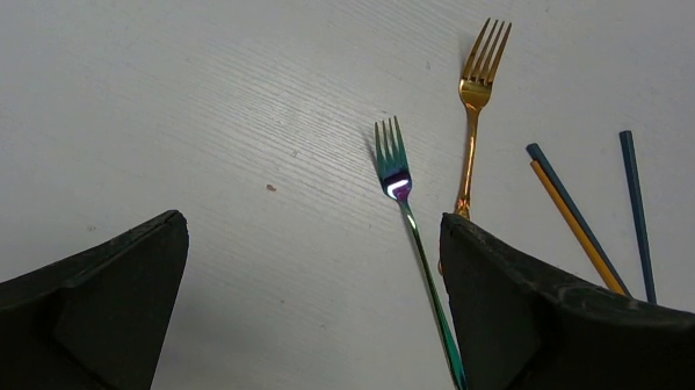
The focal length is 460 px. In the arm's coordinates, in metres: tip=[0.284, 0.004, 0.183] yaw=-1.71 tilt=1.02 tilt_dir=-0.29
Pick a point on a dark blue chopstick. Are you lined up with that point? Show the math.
Dark blue chopstick: at (627, 137)
Spot straight below the gripper: (264, 223)
Error right in the image: about 0.296 m
Error up in the image: about 0.072 m
Image right, in the arm's axes = (cos(yaw), sin(yaw)) = (cos(-1.71), sin(-1.71)) = (-0.139, -0.990)
Image up, in the arm's axes = (-sin(yaw), cos(yaw)) = (0.990, -0.139)
Move = error right * image right + error up * image up = 0.296 * (-0.139, -0.990) + 0.072 * (0.990, -0.139) = (0.030, -0.303) m
Target = tip + move = (0.284, 0.004) + (0.030, -0.303) = (0.314, -0.299) m
Distance to move = sqrt(0.030^2 + (-0.303)^2) = 0.304 m
Lined up (within 0.02 m)? 0.304 >= 0.02, so no
